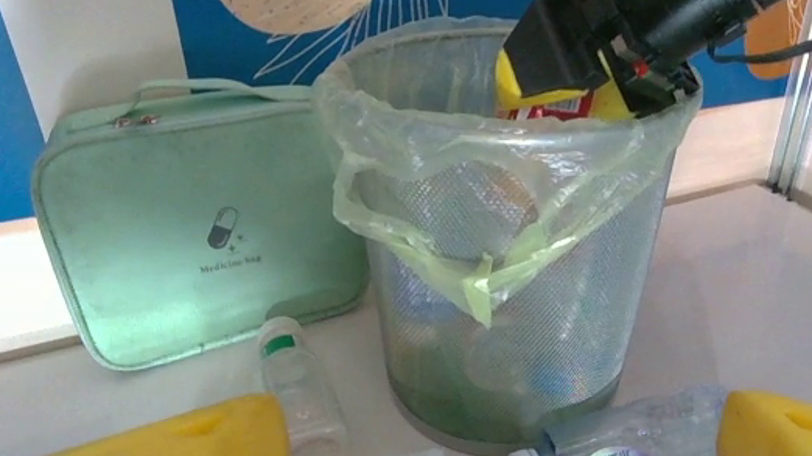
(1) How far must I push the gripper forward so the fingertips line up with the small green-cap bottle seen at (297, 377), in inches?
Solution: 12.0 in
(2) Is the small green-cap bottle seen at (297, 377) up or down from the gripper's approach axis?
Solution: down
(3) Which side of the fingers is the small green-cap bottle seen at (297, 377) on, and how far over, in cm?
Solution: left by 15.8 cm
